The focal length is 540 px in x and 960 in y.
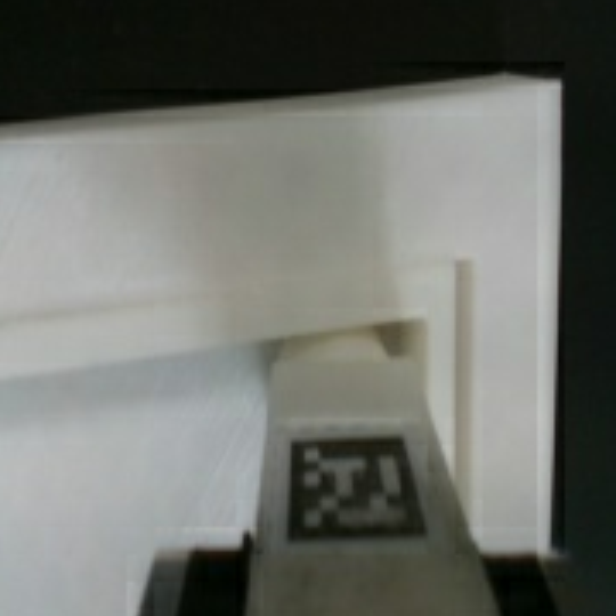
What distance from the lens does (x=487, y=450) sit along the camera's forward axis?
0.125 m

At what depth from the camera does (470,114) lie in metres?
0.113

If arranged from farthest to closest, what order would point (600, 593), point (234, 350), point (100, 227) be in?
point (600, 593), point (234, 350), point (100, 227)

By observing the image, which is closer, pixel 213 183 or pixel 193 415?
pixel 213 183

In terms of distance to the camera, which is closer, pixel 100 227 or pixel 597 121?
pixel 100 227

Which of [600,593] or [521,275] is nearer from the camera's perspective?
[521,275]

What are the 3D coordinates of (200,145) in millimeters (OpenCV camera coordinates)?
(-21, -18, 108)

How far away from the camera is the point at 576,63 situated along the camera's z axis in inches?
5.55

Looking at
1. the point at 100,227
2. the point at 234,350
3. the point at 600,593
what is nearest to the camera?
the point at 100,227

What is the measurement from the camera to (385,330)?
125mm

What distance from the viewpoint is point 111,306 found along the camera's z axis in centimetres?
11.1

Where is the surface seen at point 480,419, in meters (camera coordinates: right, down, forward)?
(0.040, 0.014, 0.123)

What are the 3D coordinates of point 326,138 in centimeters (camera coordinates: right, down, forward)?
(0.4, -2.0, 11.1)

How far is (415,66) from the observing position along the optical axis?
0.137 metres

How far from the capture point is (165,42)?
13.1cm

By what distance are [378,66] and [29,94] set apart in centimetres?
8.4

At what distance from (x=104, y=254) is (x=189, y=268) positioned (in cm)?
1.7

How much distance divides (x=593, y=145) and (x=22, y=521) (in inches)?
6.36

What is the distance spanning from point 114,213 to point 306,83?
0.166ft

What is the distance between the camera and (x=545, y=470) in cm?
12.7

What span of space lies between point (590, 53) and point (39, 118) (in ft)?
0.456

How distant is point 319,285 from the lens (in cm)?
11.5

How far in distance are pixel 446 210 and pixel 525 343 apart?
0.086ft
